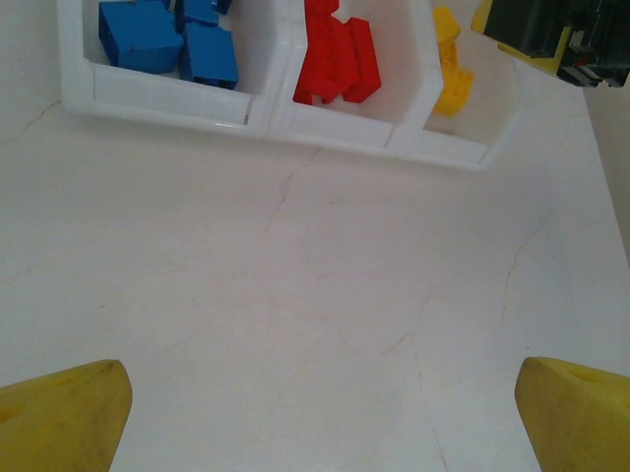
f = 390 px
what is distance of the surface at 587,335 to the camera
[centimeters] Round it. 47
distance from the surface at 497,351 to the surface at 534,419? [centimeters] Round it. 34
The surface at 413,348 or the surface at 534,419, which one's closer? surface at 534,419
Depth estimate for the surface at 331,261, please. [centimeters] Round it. 31
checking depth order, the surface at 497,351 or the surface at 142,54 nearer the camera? surface at 142,54
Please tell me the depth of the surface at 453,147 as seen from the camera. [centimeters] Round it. 35
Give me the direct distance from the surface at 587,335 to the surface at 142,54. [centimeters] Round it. 55
